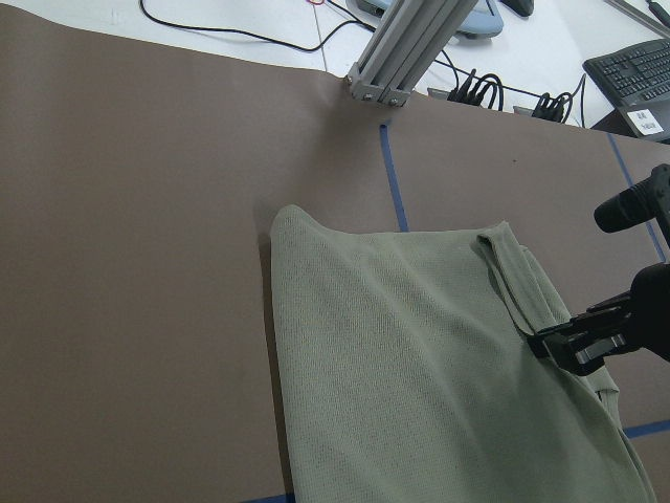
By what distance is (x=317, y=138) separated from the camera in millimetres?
486

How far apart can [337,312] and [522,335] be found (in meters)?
0.20

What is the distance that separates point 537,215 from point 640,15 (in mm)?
987

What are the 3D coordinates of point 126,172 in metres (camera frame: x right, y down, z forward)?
(-0.167, -0.065, 0.388)

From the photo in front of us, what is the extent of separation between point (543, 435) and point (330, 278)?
23.8 cm

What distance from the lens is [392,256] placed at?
45.7 cm

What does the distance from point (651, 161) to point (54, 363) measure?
0.81 metres

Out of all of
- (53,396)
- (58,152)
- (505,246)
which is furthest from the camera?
(505,246)

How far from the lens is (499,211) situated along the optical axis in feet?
1.80

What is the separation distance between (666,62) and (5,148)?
3.983 feet

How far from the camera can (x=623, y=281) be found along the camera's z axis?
584 millimetres

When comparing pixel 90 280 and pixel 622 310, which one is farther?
pixel 622 310

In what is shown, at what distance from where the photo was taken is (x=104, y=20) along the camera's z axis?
57.9 cm

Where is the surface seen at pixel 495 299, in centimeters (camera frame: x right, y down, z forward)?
(15.9, 4.4, 48.4)

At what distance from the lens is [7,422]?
289mm

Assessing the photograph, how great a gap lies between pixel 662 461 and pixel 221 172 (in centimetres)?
51.3

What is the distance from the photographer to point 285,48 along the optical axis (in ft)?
2.23

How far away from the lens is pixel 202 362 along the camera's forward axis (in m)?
0.35

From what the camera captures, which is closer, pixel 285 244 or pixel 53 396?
pixel 53 396

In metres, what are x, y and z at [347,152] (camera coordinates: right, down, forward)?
(0.012, -0.103, 0.493)

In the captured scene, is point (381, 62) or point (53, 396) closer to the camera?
point (53, 396)

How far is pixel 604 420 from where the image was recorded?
0.47 metres

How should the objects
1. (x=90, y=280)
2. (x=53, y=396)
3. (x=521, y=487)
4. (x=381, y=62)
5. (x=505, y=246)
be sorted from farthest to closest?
(x=505, y=246)
(x=381, y=62)
(x=521, y=487)
(x=90, y=280)
(x=53, y=396)
